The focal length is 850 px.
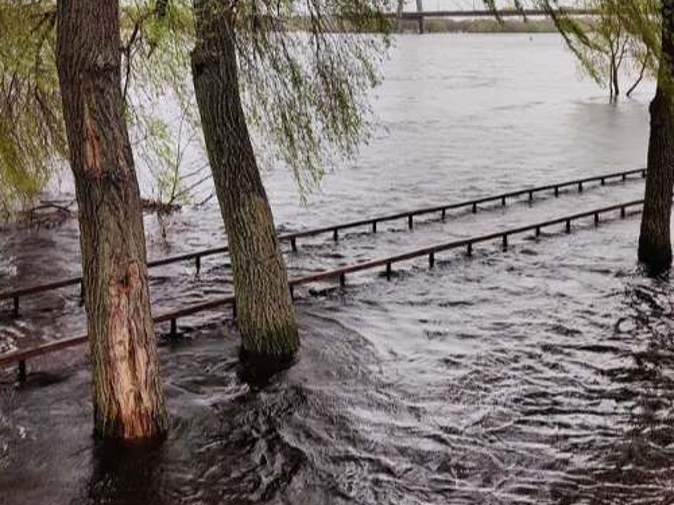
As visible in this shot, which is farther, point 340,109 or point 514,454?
point 340,109

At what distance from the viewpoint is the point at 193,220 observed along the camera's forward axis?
2958cm

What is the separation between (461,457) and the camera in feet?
35.1

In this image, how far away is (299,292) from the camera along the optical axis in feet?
58.4

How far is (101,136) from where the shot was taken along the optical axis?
894 cm

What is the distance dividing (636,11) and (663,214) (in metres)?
6.12

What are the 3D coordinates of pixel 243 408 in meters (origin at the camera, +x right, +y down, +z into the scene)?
(-1.34, 2.23, 12.02)

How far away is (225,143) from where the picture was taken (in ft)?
40.1

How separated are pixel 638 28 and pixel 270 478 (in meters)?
9.83

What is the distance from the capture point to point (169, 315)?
14.1m

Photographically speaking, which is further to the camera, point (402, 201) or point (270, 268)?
point (402, 201)

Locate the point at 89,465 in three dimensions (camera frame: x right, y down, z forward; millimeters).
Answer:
(-2949, 2540, 9961)

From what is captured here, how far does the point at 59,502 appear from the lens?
9229 mm

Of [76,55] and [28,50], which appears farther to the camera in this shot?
[28,50]

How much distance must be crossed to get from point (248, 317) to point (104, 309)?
4.09 metres

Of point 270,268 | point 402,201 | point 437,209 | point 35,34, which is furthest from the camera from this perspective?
point 402,201

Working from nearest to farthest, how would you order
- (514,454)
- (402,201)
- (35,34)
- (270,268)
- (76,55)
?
(76,55) → (514,454) → (270,268) → (35,34) → (402,201)

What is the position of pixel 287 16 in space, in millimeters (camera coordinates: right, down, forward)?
(-727, -3479, 12417)

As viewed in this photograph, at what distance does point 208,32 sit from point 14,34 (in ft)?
17.0

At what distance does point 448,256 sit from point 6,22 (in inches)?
466

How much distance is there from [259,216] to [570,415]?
5.25 meters

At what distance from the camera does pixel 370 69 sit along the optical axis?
13726mm

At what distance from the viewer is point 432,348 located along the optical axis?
1502 centimetres
